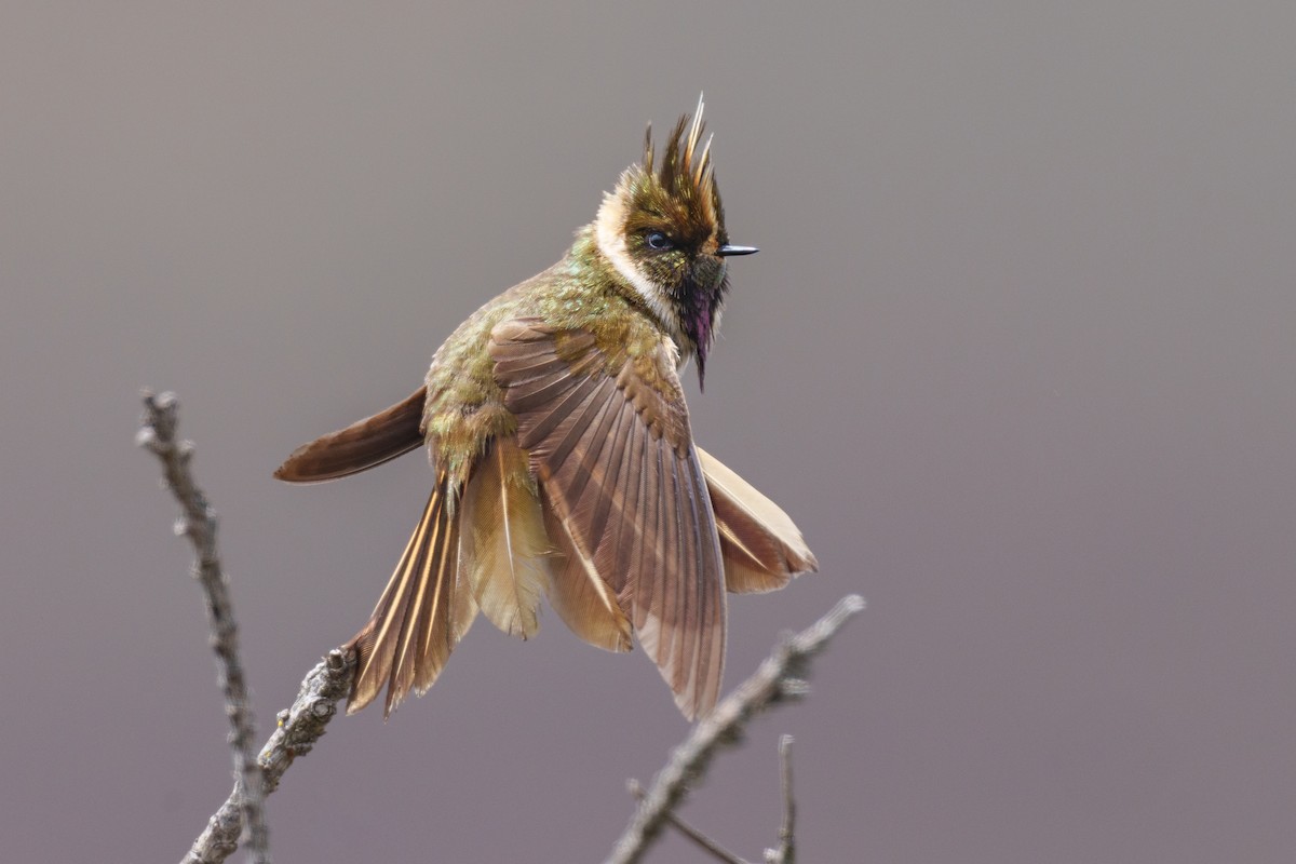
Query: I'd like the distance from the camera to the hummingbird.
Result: 28.1 cm.
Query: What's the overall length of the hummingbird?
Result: close to 10.3 cm
